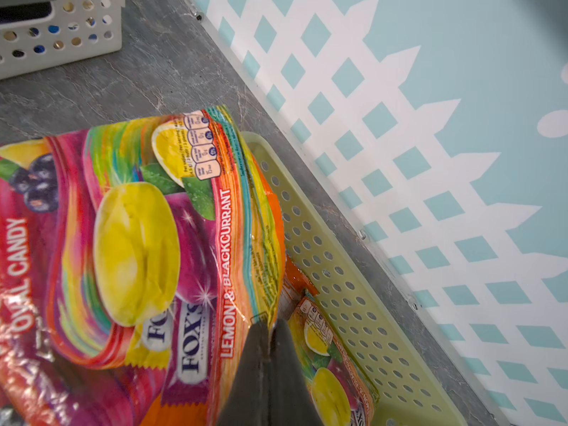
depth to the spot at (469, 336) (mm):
373
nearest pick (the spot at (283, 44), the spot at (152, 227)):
spot at (152, 227)
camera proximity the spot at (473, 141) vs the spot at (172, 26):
spot at (473, 141)
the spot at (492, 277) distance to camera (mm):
310
